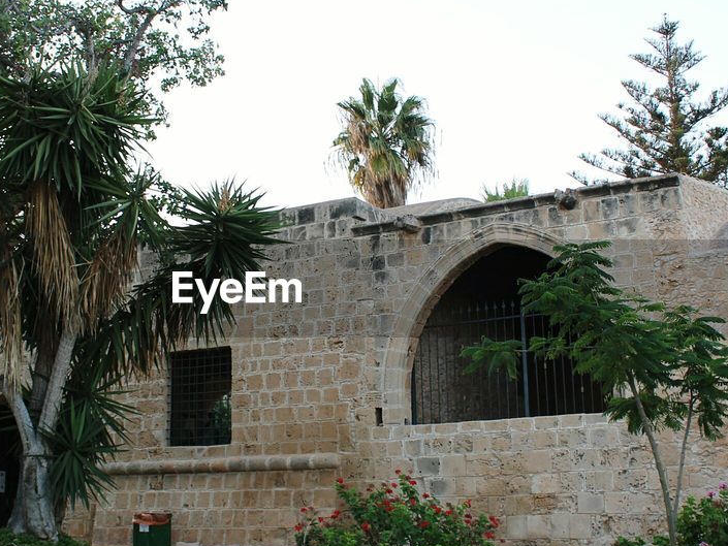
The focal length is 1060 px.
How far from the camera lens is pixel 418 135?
20.9m

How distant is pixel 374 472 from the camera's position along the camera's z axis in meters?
10.8

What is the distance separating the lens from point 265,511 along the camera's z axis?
36.4ft

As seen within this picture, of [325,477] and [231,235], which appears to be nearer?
[231,235]

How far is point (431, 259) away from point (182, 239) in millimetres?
3024

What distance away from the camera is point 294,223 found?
11838 mm

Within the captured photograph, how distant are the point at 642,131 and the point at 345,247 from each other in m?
15.2

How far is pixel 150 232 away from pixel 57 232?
709mm

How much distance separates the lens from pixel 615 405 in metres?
6.72

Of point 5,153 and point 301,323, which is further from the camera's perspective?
point 301,323

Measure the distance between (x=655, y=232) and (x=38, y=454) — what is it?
5.63 meters

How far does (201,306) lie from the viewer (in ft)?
28.7

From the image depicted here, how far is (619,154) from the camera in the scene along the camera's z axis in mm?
24799

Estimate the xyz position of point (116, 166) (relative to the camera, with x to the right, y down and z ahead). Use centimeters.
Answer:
(-197, -84, 841)

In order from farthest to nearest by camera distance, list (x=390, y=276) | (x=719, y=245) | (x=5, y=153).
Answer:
1. (x=390, y=276)
2. (x=719, y=245)
3. (x=5, y=153)

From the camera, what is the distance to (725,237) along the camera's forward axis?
9.79m

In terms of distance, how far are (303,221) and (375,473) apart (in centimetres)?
292

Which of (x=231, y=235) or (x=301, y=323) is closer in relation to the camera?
(x=231, y=235)

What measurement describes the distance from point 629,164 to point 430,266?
1488 centimetres

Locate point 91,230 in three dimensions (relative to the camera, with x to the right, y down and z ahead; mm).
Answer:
(-2169, -336, 8425)

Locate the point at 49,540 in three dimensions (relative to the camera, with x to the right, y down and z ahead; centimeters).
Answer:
(-238, 202, 796)

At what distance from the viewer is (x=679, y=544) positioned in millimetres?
7125

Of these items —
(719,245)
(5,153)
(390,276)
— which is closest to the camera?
(5,153)
